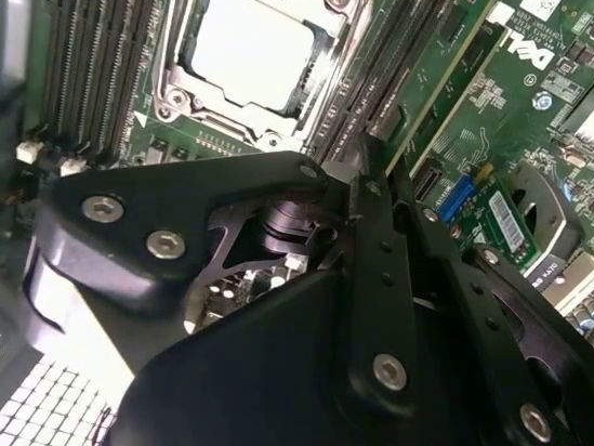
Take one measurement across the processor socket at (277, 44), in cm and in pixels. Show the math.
True size ≈ 7.6 cm
Edges: (167, 19), (348, 61)
Apparent size = √((348 − 167)² + (61 − 19)²) = 186 px
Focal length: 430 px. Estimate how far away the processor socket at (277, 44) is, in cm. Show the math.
Depth = focal length × true size / apparent size = 430 × 7.6 / 186 = 17.6 cm
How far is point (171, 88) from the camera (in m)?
0.188
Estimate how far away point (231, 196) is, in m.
0.090
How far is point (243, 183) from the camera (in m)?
0.096
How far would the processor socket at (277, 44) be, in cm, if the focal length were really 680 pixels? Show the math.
Depth = focal length × true size / apparent size = 680 × 7.6 / 186 = 27.8 cm
